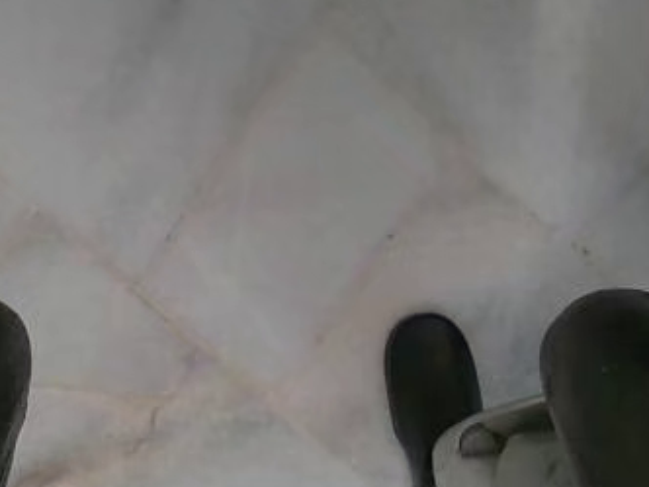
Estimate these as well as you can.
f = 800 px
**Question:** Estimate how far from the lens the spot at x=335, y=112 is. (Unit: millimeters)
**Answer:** Maybe 610 mm.

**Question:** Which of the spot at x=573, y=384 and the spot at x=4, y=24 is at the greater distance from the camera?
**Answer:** The spot at x=4, y=24, I'd say.

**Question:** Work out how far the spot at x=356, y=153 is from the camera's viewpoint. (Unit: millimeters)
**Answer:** Estimated at 611 mm.

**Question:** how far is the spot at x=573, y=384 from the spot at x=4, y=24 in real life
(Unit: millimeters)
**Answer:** My estimate is 600 mm.

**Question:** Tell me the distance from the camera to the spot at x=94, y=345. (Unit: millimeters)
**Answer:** About 596 mm.

